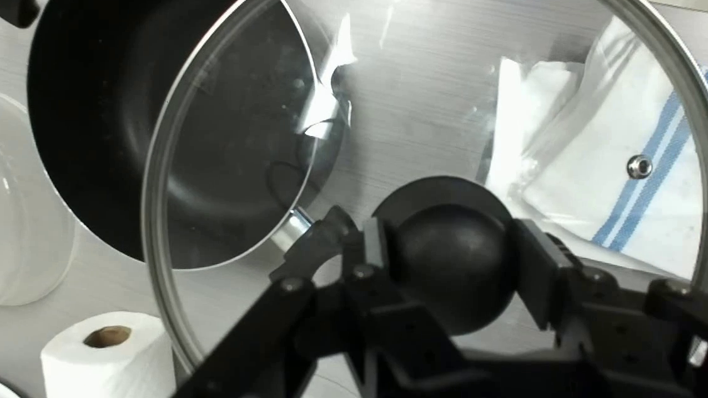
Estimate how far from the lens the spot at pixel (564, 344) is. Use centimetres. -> 12.3
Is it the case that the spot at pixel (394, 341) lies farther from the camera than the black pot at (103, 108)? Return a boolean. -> False
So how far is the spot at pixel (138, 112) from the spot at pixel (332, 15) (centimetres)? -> 21.5
